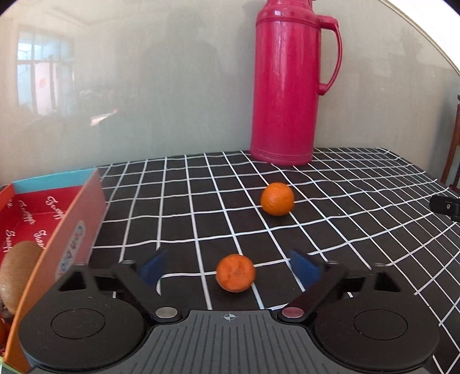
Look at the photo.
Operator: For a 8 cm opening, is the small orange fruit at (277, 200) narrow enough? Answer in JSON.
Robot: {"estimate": true}
